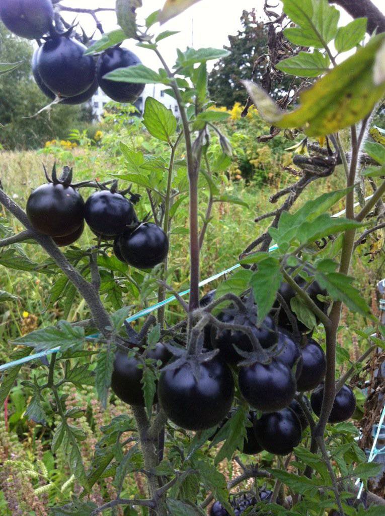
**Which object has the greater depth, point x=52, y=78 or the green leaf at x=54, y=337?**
point x=52, y=78

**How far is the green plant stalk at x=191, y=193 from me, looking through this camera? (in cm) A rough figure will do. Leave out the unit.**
44

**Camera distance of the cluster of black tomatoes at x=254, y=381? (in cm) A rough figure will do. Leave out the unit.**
44

